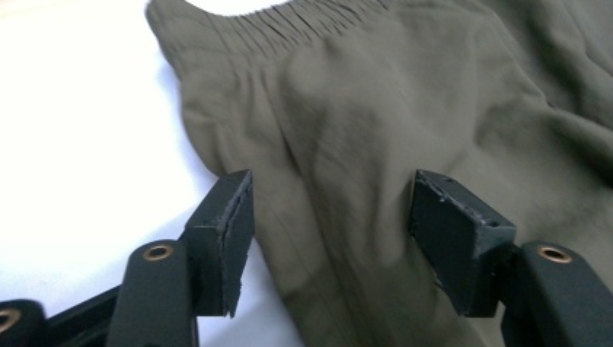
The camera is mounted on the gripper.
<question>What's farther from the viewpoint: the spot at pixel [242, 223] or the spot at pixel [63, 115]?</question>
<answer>The spot at pixel [63, 115].</answer>
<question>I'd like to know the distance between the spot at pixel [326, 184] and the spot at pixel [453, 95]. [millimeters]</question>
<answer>97 mm.</answer>
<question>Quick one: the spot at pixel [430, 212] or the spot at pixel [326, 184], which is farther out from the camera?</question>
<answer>The spot at pixel [326, 184].</answer>
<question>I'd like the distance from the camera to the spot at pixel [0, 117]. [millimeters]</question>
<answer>152 mm.</answer>
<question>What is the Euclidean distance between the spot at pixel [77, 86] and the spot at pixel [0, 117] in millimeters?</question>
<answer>36 mm.</answer>
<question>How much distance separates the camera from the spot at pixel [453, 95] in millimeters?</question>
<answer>166 mm.</answer>
